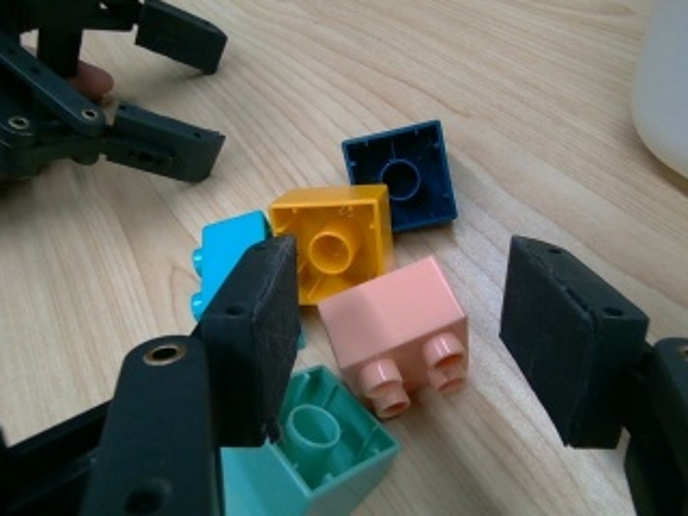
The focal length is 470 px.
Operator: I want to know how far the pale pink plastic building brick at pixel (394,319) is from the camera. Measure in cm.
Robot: 10.9 centimeters from the camera.
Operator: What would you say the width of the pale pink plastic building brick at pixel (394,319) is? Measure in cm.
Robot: Just about 3.0 centimeters.
